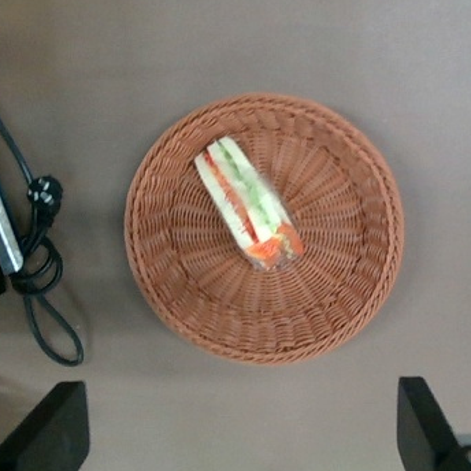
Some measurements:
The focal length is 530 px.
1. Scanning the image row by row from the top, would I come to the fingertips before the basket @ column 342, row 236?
no
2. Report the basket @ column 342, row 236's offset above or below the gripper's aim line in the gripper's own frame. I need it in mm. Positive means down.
52
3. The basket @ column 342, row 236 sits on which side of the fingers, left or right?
right
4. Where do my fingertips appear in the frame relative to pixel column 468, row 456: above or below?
above
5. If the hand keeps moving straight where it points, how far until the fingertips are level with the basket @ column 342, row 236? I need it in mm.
435
